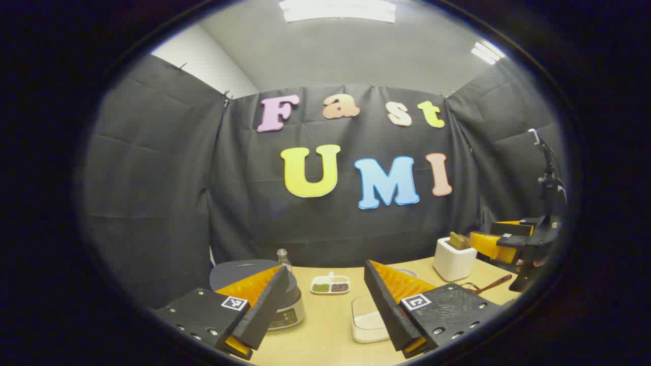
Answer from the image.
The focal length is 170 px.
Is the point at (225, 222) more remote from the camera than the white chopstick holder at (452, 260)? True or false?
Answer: True.
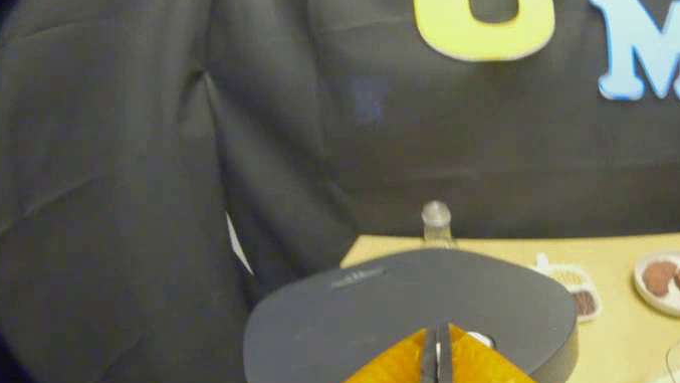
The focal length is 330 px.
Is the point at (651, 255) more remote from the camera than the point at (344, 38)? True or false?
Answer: False.
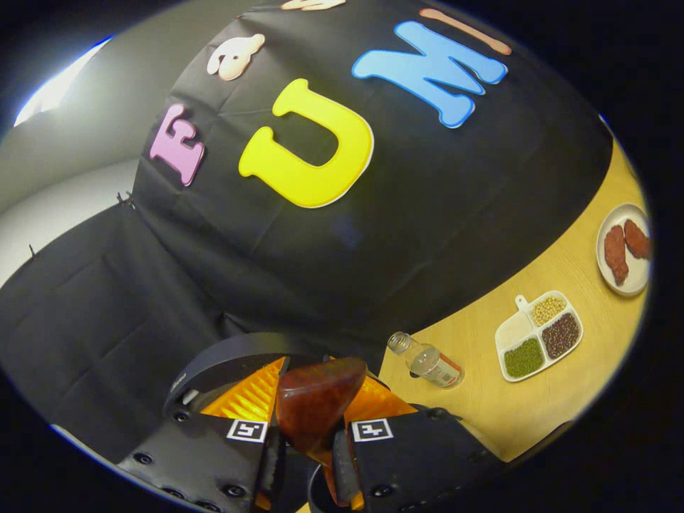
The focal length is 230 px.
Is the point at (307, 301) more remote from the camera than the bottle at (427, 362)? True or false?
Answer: True.
